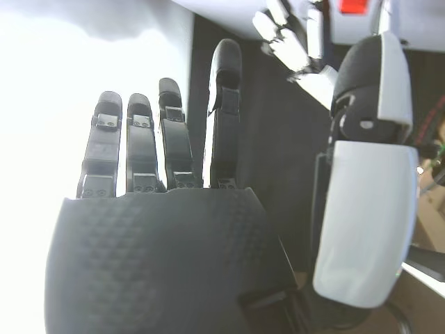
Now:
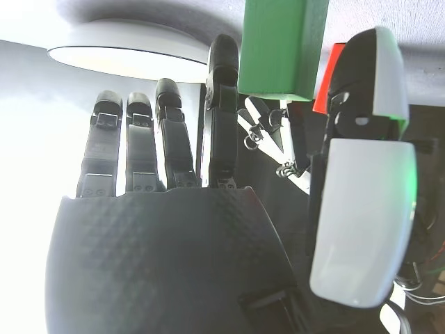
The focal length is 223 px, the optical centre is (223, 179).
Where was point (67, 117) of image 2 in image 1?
[57, 31]
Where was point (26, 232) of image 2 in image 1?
[18, 158]
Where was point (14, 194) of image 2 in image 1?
[4, 114]
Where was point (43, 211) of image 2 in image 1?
[36, 136]
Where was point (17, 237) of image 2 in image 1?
[8, 164]
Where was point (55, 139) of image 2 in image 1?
[46, 55]
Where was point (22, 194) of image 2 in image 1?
[12, 115]
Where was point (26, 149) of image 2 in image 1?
[15, 62]
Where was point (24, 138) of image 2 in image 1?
[12, 48]
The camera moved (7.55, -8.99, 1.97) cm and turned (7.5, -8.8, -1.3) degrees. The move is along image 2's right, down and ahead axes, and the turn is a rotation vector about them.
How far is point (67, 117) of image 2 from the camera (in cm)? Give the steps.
Same point in image 1: (57, 31)
Lens distortion: too large to triangulate
Estimated depth ~ 39.8 cm
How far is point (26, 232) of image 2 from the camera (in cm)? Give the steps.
Same point in image 1: (18, 158)
Lens distortion: too large to triangulate
Estimated depth ~ 39.1 cm
